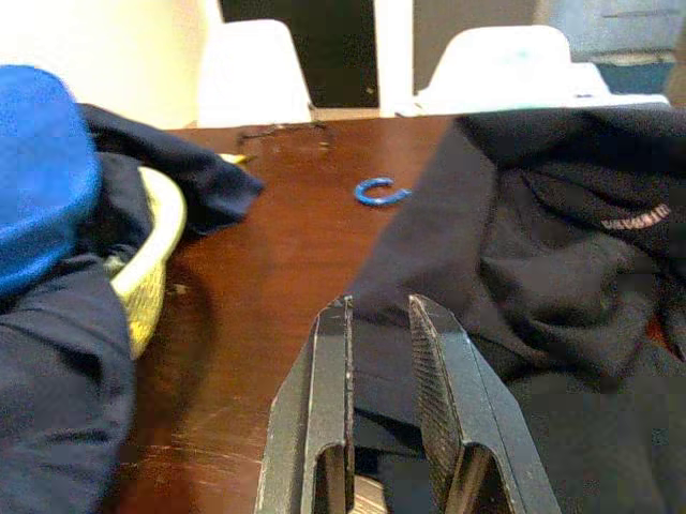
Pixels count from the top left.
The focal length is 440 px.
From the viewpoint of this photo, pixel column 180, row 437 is 254 mm away.
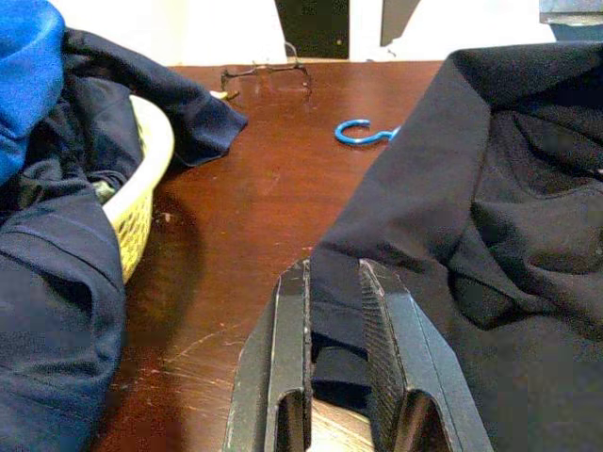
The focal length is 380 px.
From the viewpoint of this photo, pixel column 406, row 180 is 244 mm away.
